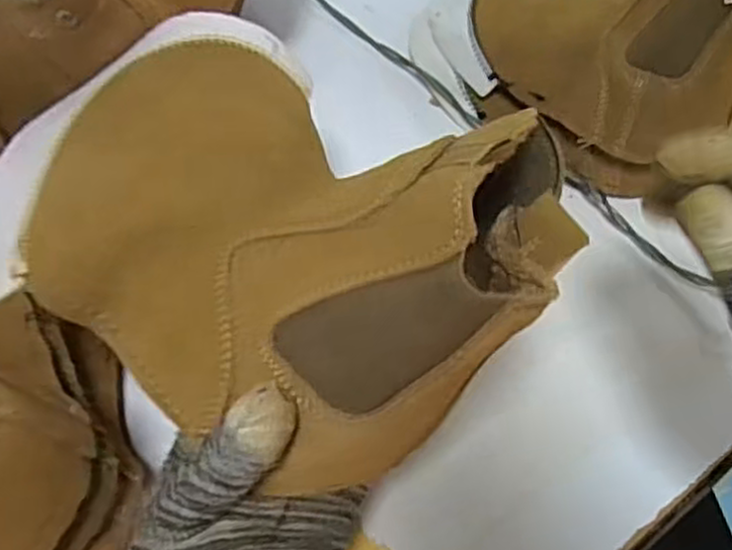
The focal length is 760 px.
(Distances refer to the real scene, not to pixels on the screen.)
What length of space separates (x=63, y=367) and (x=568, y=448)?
10.11 inches

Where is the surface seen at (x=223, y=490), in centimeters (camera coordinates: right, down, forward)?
(-4.6, 7.3, 27.5)

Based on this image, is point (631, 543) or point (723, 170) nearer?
point (723, 170)

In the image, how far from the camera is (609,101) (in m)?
0.440

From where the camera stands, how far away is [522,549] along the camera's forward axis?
382 mm

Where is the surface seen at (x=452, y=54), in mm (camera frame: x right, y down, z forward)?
(65, -157, 540)

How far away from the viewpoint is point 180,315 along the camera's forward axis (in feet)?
0.979

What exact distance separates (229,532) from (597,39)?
350mm

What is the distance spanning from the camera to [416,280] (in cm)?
24.7

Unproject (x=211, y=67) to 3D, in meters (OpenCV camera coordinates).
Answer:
(-0.066, -0.095, 0.368)

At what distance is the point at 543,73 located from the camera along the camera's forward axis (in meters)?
0.478

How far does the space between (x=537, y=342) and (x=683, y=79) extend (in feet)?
0.571

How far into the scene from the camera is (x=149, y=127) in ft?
1.125

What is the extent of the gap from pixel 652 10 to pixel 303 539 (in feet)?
1.100

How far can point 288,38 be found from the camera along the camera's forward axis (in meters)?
0.597

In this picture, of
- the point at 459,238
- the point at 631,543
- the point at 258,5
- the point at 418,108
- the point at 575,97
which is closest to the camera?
the point at 459,238

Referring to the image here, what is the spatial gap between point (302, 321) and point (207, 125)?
11.1 centimetres

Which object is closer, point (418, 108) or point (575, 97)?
point (575, 97)

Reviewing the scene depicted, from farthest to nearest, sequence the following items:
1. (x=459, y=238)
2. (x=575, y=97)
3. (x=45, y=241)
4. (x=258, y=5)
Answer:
(x=258, y=5), (x=575, y=97), (x=45, y=241), (x=459, y=238)

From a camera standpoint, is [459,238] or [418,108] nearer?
[459,238]

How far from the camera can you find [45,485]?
0.326 meters

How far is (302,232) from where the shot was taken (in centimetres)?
27.9

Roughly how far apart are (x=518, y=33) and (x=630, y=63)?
0.093 metres
